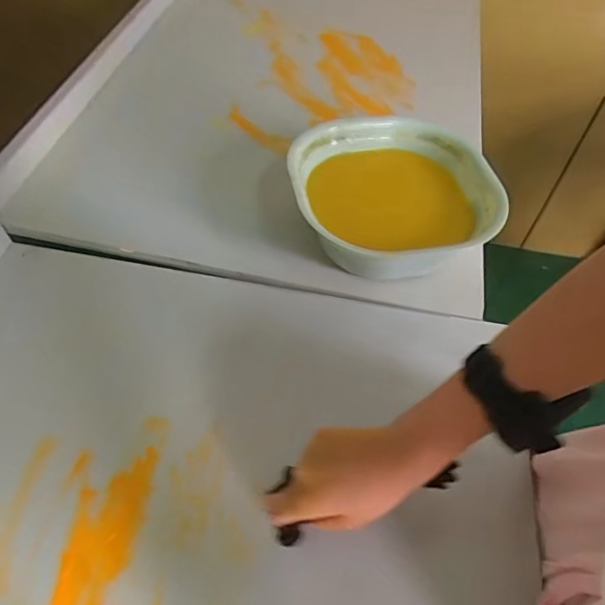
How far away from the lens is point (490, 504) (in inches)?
17.23

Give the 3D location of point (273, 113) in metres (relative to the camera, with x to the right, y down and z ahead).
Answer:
(-0.047, -0.305, 0.821)

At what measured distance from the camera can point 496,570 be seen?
0.426m

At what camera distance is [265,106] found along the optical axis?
824mm

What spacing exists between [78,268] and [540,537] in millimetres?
551

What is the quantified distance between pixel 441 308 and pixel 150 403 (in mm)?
334

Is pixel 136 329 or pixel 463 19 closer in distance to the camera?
pixel 136 329

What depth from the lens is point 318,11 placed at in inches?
52.11

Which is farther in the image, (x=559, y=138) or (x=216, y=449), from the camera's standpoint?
(x=559, y=138)

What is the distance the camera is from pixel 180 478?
46.0 centimetres

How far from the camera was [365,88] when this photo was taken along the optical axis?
0.870m

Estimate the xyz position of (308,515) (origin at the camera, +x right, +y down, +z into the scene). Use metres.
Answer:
(0.005, 0.158, 0.378)

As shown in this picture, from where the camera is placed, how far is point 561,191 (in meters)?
1.550

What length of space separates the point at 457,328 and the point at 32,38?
154.2 centimetres

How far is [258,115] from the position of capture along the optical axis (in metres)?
0.819

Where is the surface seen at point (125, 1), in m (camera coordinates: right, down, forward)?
(-0.502, -0.851, 1.442)

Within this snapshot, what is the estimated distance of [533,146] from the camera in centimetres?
143.3

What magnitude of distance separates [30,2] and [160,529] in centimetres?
154.8

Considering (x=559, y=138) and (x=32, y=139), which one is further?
(x=559, y=138)

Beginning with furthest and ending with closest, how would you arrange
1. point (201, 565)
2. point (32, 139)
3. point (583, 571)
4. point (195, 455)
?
point (32, 139), point (195, 455), point (201, 565), point (583, 571)

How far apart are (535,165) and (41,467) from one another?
1478 mm

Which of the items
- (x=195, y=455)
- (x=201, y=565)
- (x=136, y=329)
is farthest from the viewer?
(x=136, y=329)

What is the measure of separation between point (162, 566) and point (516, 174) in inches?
57.05
